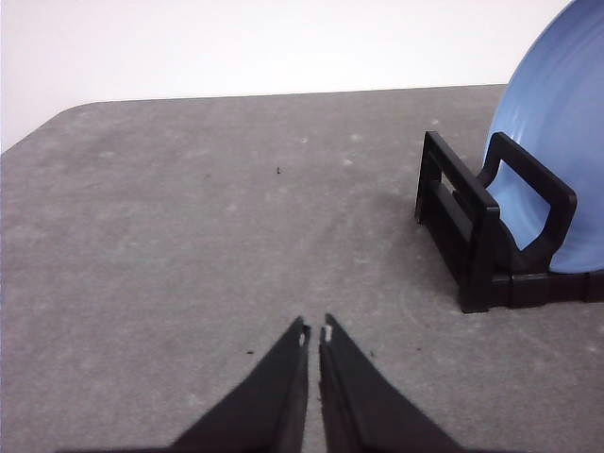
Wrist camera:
the blue plate at (566, 152) vs the black rack at (486, 237), which is further away -> The blue plate
Find the distance between the point at (127, 430) and the camera. No need to be exact. Say it as you would aloud. -> Nine inches
What is the true 3D distance from the blue plate at (566, 152) to the point at (446, 343)? No need to be exact. Say it as you would aloud. -> Seven inches
What's the depth of the point at (446, 343) in this frame? No need to be exact. Say it as you would aloud. -> Ten inches
Tell me how far into the scene the point at (313, 109) sits, measured from the camera. No need to be exact. Say it as you would aloud. -> Twenty-five inches
